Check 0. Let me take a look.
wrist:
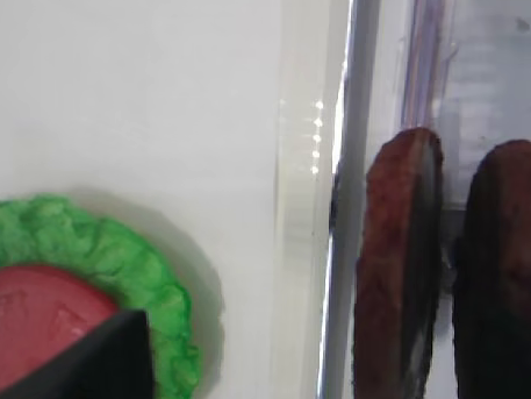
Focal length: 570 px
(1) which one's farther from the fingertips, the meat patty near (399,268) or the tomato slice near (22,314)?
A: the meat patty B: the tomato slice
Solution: B: the tomato slice
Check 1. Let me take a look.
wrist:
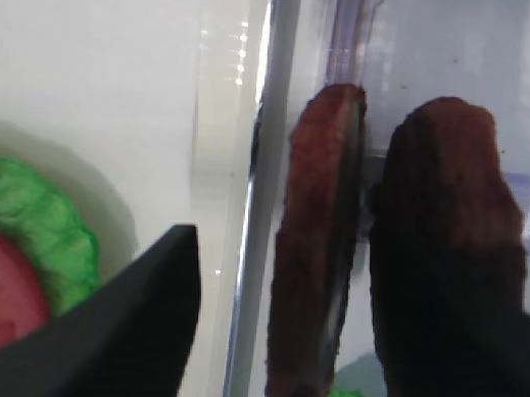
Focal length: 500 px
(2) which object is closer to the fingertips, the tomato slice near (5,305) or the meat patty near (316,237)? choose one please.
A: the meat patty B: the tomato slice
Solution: A: the meat patty
